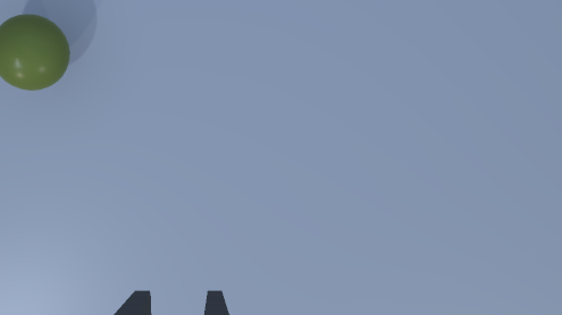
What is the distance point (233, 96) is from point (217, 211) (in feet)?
0.226

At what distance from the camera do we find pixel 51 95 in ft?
1.142

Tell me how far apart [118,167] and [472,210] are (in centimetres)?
20.9

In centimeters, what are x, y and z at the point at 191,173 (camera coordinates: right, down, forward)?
(-5.2, 1.0, 36.3)

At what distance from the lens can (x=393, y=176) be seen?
1.207ft

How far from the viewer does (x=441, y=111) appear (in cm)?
36.0

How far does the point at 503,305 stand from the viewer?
15.39 inches

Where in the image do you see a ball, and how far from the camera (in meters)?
(30, 52), 0.304 meters

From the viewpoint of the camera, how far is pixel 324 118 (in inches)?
14.09

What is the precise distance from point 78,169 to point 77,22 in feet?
0.277

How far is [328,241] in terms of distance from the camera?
376 millimetres

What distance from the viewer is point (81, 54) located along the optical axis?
34.3cm

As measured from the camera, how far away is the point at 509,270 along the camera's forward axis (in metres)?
0.385

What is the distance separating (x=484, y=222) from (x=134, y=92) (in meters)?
0.218

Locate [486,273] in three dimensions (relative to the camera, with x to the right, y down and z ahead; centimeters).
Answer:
(12.3, 7.0, 38.5)
